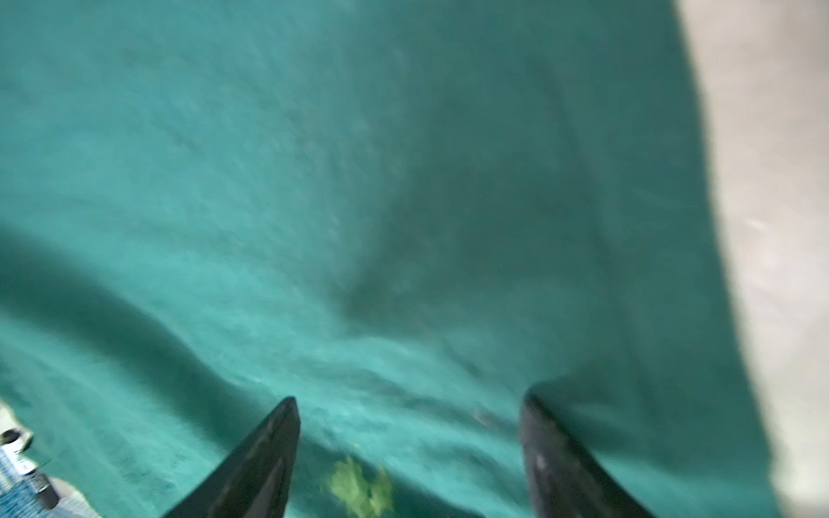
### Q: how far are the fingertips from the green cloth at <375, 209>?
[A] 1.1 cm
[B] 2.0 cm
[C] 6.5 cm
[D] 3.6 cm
C

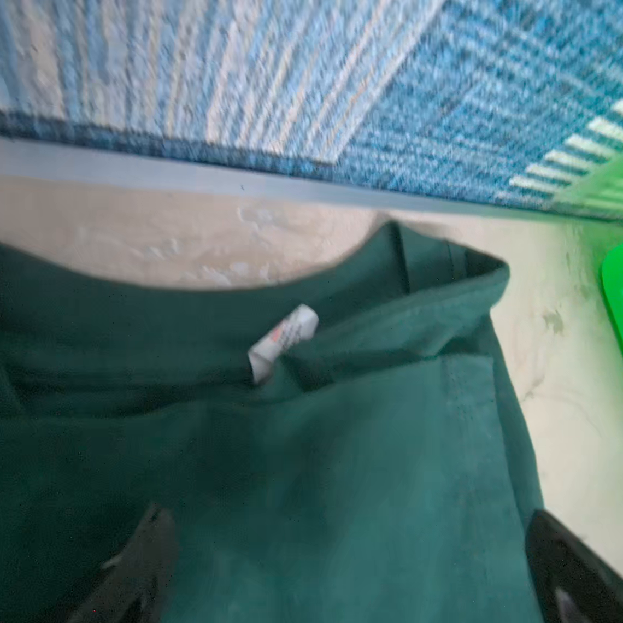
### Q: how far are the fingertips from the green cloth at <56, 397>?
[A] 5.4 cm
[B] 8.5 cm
B

